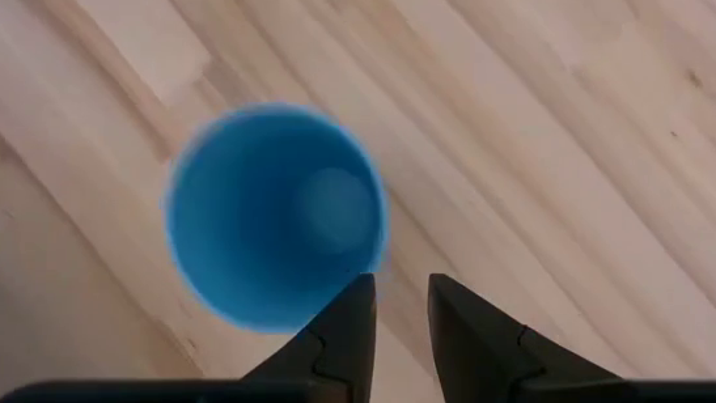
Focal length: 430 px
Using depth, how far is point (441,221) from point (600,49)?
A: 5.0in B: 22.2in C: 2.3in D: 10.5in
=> A
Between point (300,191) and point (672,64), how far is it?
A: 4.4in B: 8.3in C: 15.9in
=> B
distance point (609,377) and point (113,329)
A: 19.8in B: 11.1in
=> B
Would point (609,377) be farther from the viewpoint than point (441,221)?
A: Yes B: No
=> B
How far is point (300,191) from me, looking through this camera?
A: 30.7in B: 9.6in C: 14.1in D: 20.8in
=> B
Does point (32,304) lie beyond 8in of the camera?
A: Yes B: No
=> A
